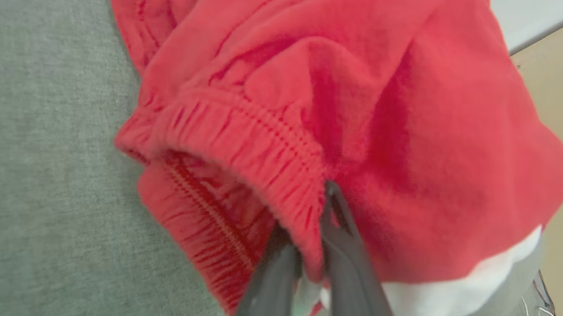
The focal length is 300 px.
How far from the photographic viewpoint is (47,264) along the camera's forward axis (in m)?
0.11

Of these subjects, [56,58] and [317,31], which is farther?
[56,58]

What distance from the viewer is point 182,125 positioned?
3.57 inches

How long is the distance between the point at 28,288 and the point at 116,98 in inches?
3.41

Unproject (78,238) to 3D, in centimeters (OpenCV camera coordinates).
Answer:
(-8.1, 3.2, 12.2)

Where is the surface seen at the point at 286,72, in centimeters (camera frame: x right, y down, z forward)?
(0.2, -2.8, 10.1)

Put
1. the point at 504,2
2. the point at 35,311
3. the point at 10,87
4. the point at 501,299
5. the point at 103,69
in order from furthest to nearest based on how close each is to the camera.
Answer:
the point at 504,2 > the point at 501,299 > the point at 103,69 > the point at 10,87 > the point at 35,311

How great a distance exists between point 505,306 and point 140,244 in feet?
1.24

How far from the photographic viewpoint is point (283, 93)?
0.327 ft

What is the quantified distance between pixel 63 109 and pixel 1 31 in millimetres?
42

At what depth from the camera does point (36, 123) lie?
129mm

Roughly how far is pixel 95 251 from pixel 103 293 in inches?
0.67

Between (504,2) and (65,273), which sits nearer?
(65,273)

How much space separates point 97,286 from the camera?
12.0 cm

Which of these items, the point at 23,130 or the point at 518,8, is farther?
the point at 518,8

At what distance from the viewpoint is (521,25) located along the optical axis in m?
0.88

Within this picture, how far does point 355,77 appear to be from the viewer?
0.341 ft

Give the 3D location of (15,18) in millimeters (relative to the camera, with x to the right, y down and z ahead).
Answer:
(-116, -61, 140)

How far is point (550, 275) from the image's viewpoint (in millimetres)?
999

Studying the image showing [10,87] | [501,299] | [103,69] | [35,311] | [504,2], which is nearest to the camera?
[35,311]

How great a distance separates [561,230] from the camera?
0.98m

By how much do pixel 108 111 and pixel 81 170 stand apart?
0.100 ft
